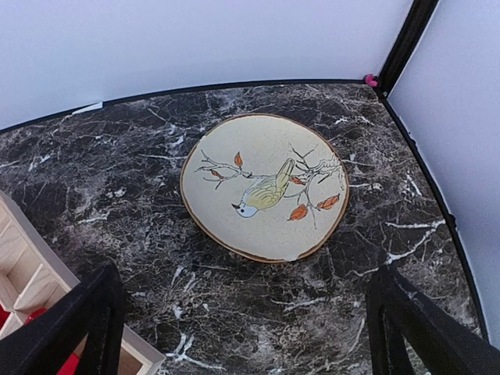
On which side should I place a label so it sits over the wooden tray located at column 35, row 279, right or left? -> Left.
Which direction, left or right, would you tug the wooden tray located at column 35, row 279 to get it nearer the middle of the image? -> Right.
